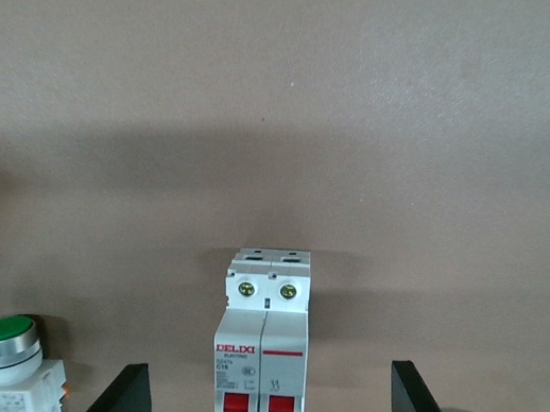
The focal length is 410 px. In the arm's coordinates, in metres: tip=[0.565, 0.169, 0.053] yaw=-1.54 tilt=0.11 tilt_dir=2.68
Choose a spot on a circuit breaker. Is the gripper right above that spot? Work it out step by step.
Circuit breaker: at (263, 362)
Going straight down, the gripper lands at: (270, 370)
Gap right in the image ≈ -0.002 m
Gap up in the image ≈ 0.005 m
Image right, in the arm's axes = (cos(yaw), sin(yaw)) = (cos(-1.54), sin(-1.54)) = (0.031, -1.000)
Image up, in the arm's axes = (-sin(yaw), cos(yaw)) = (1.000, 0.031)
Move = gap right × image right + gap up × image up = -0.002 × (0.031, -1.000) + 0.005 × (1.000, 0.031) = (0.005, 0.002) m
Target = tip + move = (0.565, 0.169) + (0.005, 0.002) = (0.570, 0.171) m
Length of the move = √(0.005² + 0.002²) = 0.005 m
Lined up (within 0.02 m)? 0.005 < 0.02, so yes
